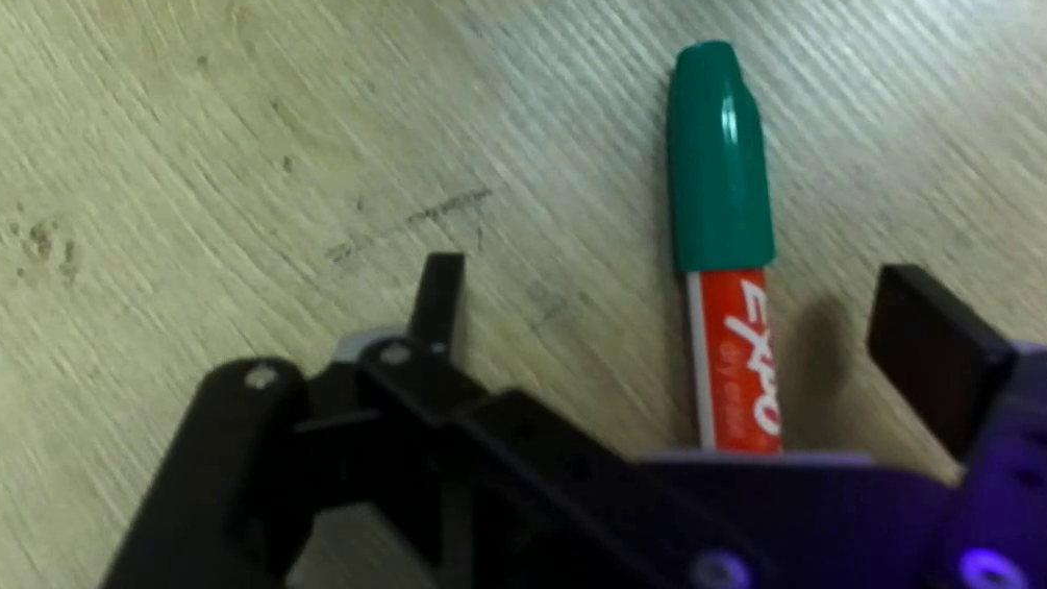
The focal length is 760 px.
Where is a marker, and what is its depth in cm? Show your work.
Location: (715, 128)
Opposite edges: (675, 253), (774, 244)
Apparent size = √((774 − 675)² + (253 − 244)²) = 99 px
Physical size ≈ 2.1 cm
Distance from the camera = focal length × physical size / apparent size = 760 × 2.1 / 99 = 16.1 cm
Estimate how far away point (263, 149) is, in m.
0.189
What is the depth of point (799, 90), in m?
0.178
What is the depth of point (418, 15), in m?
0.188
